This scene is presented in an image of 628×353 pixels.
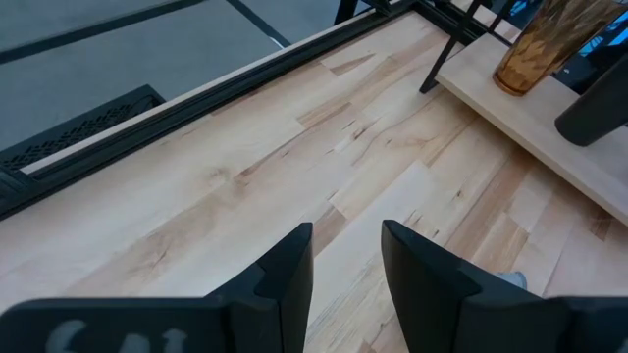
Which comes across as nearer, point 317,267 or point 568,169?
point 317,267

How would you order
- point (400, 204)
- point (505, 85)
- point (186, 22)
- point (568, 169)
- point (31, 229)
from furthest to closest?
point (186, 22) > point (505, 85) > point (568, 169) > point (400, 204) > point (31, 229)

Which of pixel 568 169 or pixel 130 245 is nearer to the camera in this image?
pixel 130 245

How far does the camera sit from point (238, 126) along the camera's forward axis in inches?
16.21

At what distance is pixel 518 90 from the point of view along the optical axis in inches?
19.47

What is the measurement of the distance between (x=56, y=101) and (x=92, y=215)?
4.633 feet

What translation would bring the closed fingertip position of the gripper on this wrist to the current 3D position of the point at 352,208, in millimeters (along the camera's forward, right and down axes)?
(276, 33, 15)

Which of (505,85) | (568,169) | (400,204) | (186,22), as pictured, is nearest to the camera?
(400,204)

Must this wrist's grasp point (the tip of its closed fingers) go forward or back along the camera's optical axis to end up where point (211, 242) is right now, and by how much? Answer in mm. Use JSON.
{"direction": "forward", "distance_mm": 218}

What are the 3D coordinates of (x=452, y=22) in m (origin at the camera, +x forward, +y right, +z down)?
(0.647, 0.278, -0.325)

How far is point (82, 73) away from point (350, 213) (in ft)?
5.365

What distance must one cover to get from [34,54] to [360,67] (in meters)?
1.697

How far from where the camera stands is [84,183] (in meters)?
0.329

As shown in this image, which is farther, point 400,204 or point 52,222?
point 400,204

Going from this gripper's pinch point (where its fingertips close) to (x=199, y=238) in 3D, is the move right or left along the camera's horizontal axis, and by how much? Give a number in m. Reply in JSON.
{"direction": "left", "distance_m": 0.131}

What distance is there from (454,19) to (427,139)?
1.169ft

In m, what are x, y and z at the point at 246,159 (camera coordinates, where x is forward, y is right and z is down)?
(0.389, -0.086, -0.025)

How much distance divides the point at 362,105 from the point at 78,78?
1.528 m

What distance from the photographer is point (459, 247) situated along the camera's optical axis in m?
0.389

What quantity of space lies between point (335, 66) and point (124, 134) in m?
0.323

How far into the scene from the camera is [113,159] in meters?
0.347

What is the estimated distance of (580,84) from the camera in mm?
571

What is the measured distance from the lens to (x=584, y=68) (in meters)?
0.595

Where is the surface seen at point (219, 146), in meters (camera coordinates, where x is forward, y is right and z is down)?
(0.389, -0.120, -0.041)

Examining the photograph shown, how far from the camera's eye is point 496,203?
0.438m

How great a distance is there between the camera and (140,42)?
161.7 centimetres

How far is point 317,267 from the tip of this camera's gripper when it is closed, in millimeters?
240
